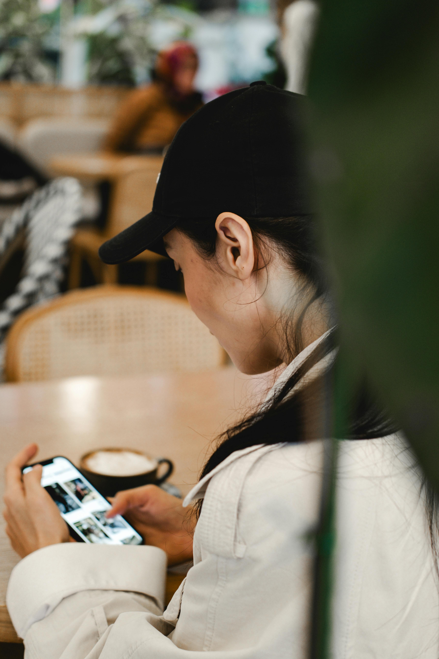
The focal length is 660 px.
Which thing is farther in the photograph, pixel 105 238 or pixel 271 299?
pixel 105 238

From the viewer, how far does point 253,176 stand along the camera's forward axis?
0.66m

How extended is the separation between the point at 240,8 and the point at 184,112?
2166mm

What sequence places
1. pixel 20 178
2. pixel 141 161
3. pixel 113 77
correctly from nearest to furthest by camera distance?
1. pixel 141 161
2. pixel 20 178
3. pixel 113 77

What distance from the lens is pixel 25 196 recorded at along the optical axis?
4452mm

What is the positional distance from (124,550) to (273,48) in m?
3.69

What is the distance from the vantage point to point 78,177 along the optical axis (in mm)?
3744

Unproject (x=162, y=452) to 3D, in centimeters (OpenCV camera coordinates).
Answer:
(-10, 21, 110)

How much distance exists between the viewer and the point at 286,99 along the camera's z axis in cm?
69

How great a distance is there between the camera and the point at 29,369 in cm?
158

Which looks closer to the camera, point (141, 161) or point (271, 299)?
point (271, 299)

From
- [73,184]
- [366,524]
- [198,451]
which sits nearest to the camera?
[366,524]

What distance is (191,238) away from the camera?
0.73 meters

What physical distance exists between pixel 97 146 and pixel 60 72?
957 millimetres

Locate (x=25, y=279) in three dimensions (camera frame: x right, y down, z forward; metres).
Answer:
(-0.59, -0.15, 1.97)

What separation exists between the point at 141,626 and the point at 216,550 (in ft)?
0.49

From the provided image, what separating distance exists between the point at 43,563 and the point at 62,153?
15.9ft

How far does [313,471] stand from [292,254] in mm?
283

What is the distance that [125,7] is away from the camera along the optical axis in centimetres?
550

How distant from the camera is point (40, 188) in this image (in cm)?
446

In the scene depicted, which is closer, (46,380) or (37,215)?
(46,380)

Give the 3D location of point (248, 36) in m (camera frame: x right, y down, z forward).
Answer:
(0.27, -2.72, 6.10)

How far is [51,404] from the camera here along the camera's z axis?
1.25 meters
